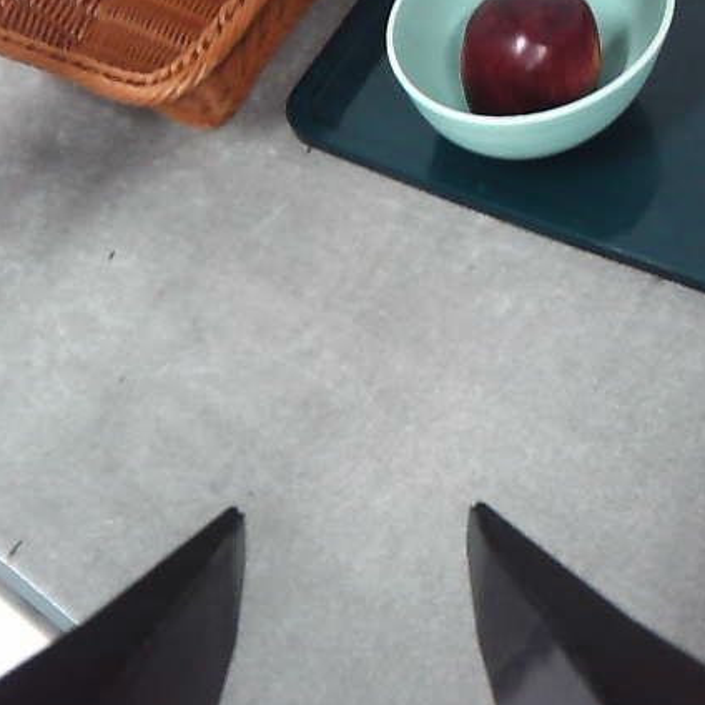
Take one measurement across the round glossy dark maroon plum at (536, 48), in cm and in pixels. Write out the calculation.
Physical size ≈ 5.8 cm
Opposite edges: (461, 54), (599, 44)
Size in pixels = √((599 - 461)² + (54 - 44)²) = 138 px
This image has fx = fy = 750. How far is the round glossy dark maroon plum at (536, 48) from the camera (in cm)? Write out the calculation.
Distance from the camera = focal length × physical size / size in pixels = 750 × 5.8 / 138 = 31.5 cm
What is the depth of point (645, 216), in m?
0.329
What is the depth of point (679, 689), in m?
0.072
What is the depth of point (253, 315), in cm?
37.0
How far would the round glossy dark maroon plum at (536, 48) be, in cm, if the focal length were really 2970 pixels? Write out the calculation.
Distance from the camera = focal length × physical size / size in pixels = 2970 × 5.8 / 138 = 124.8 cm
